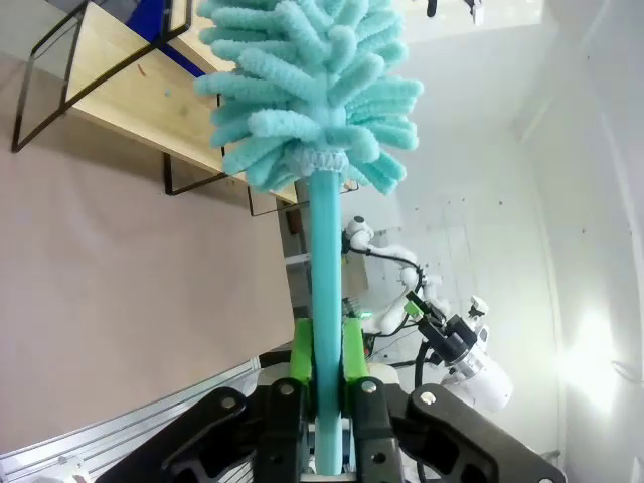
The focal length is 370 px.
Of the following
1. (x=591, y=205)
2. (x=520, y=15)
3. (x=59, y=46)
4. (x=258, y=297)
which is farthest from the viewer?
(x=591, y=205)

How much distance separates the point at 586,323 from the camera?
2369mm

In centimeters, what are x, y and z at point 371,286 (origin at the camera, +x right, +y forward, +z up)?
(46.5, 347.3, -37.3)

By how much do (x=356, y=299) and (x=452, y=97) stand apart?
1828mm

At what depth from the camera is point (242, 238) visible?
1071 millimetres

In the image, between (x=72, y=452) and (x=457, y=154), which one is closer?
(x=72, y=452)

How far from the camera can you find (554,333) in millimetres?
3032

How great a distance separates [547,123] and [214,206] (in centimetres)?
278.1

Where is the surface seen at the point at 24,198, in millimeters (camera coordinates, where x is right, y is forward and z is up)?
(-452, 418, 74)

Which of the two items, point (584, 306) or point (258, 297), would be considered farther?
point (584, 306)

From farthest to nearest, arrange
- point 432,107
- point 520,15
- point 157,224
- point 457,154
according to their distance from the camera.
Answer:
1. point 457,154
2. point 432,107
3. point 520,15
4. point 157,224

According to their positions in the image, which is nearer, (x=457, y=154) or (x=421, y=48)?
(x=421, y=48)

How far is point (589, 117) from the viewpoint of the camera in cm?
182.8

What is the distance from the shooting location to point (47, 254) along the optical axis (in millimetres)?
452

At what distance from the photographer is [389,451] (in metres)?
0.080

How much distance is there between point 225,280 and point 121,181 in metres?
0.402

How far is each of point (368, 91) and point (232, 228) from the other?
37.64 inches

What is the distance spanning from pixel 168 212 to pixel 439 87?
251.1 centimetres

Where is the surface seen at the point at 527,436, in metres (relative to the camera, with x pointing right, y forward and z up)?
(2.160, 3.078, -1.996)

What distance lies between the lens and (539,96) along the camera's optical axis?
249.2cm

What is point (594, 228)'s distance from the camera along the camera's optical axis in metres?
2.096

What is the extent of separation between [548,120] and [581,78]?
71.1cm

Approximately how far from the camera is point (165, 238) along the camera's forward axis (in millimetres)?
743
